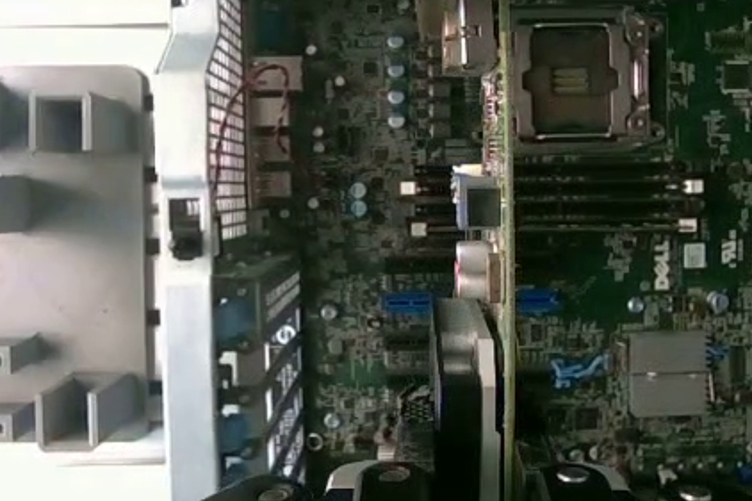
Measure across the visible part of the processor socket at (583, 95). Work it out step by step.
Actual size ≈ 6.4 cm
Endpoints: (578, 20), (587, 141)
Apparent size = √((587 − 578)² + (141 − 20)²) = 121 px
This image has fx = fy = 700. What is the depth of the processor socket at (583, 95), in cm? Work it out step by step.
Depth = focal length × actual size / apparent size = 700 × 6.4 / 121 = 37.0 cm
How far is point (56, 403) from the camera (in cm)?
35.6
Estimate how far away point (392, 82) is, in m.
0.370
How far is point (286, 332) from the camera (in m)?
0.327
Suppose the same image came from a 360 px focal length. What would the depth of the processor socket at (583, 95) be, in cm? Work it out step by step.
Depth = focal length × actual size / apparent size = 360 × 6.4 / 121 = 19.0 cm
